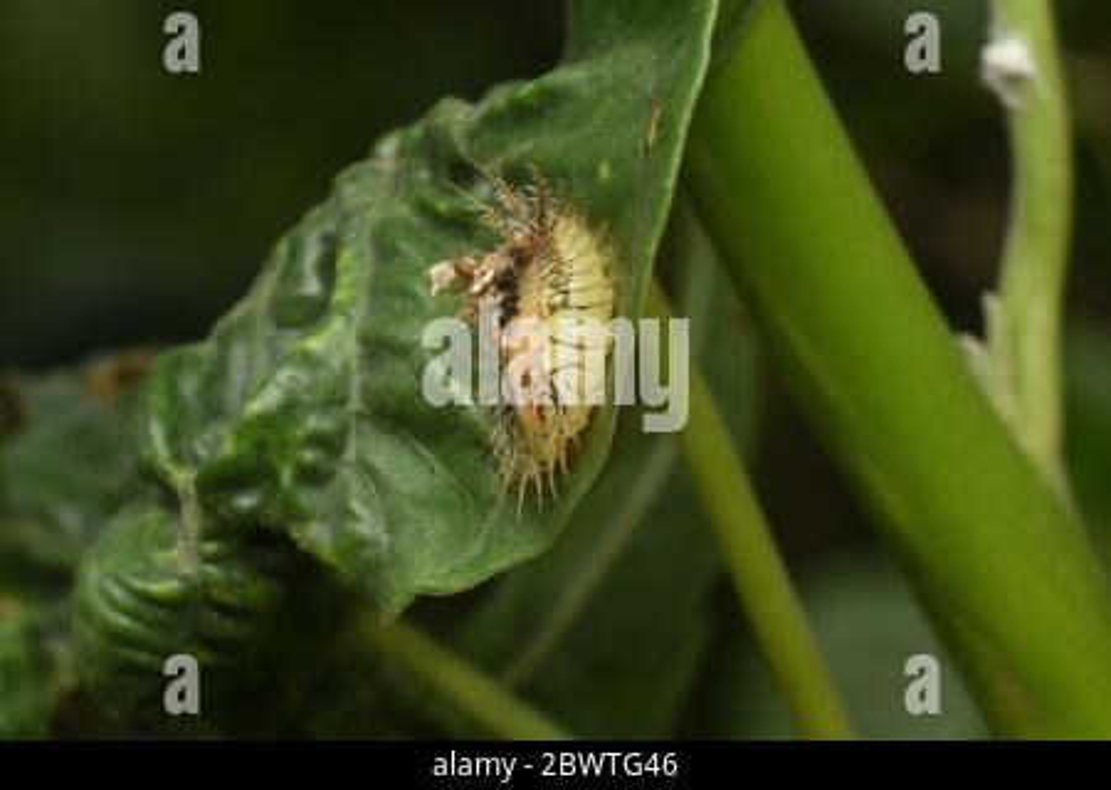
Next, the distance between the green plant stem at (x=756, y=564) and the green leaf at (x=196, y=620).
1.5 cm
